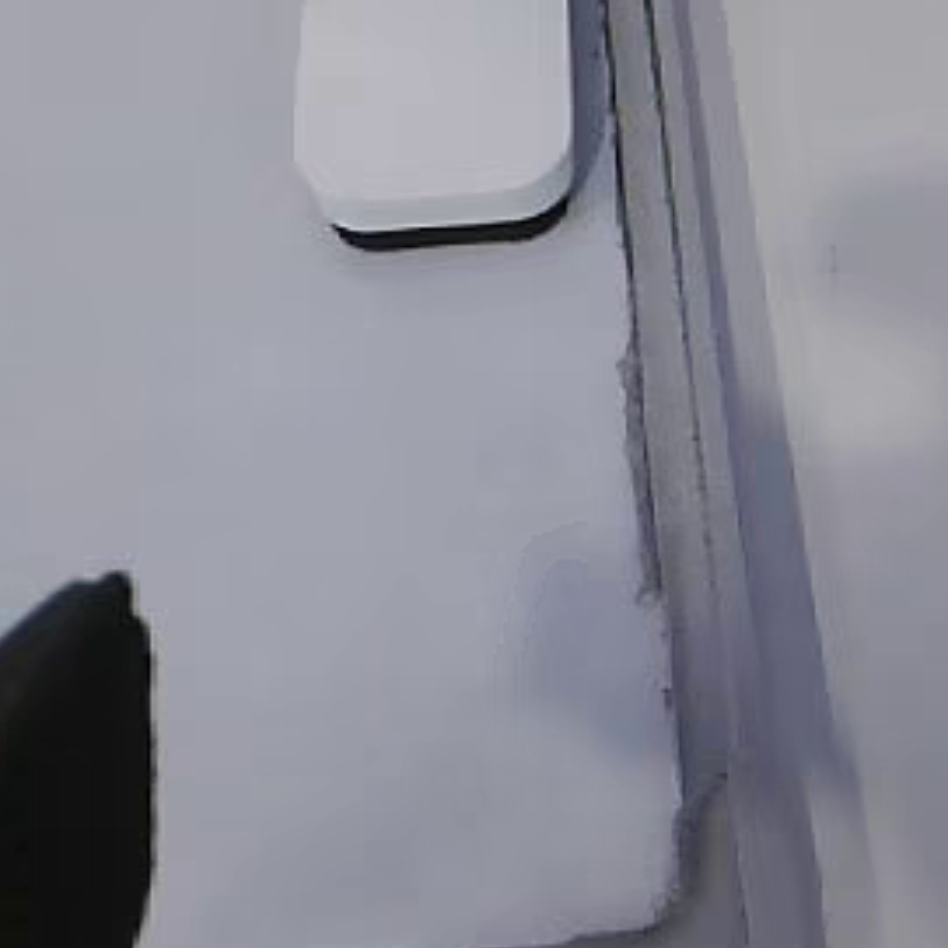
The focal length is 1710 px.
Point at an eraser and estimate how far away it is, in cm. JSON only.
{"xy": [439, 19], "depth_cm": 39.5}
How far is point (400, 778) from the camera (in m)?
0.32
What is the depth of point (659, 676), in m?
0.32
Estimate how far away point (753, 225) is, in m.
0.39
